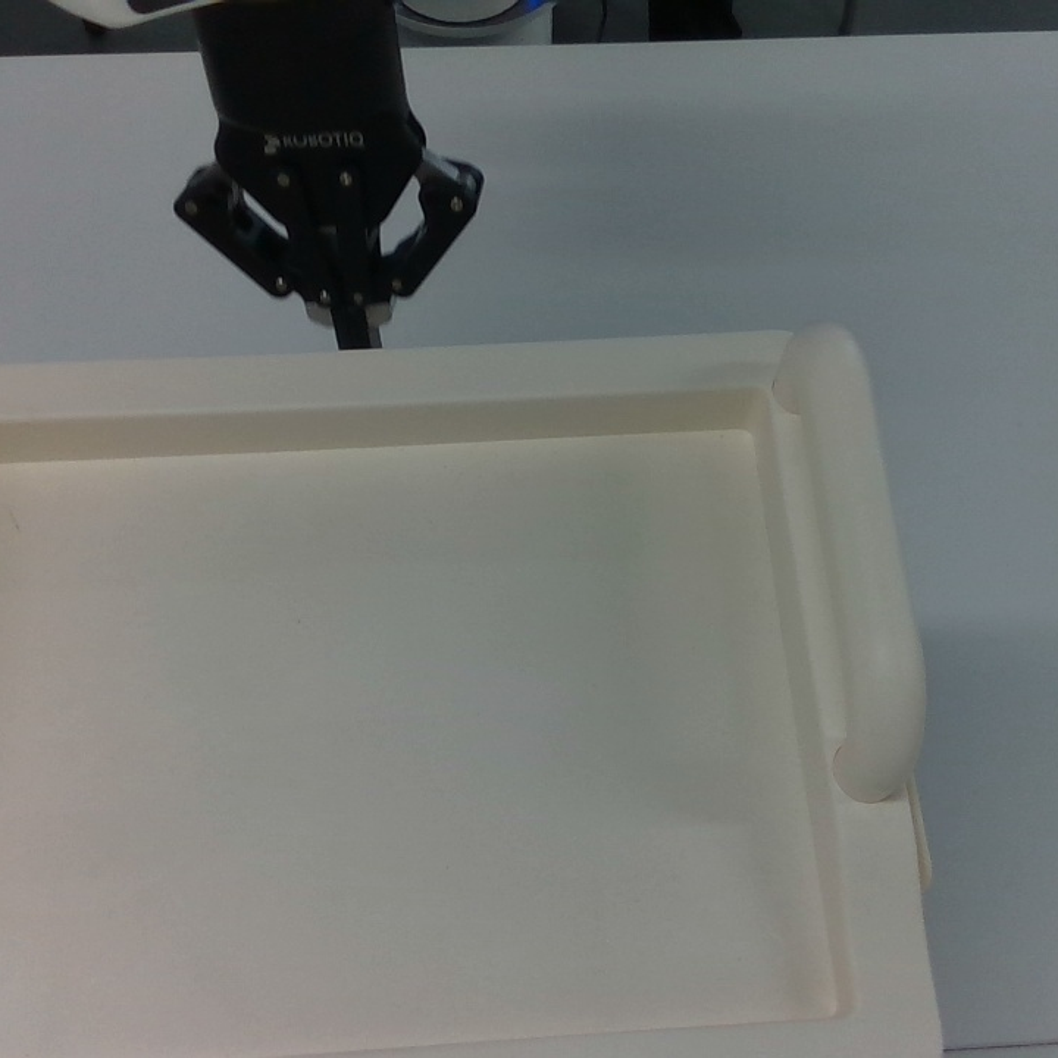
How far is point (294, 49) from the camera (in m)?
0.464
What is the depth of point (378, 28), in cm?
47.9
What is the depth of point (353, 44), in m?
0.473
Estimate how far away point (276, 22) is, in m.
0.459
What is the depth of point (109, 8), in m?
0.415
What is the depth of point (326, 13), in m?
0.463
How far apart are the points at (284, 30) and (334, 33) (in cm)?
1.8
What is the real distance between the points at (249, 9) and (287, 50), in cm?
2.2
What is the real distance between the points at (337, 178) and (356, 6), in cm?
7.1
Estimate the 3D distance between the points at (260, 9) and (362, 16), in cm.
3.9
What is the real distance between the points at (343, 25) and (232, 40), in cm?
3.9
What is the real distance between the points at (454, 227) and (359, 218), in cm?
3.9
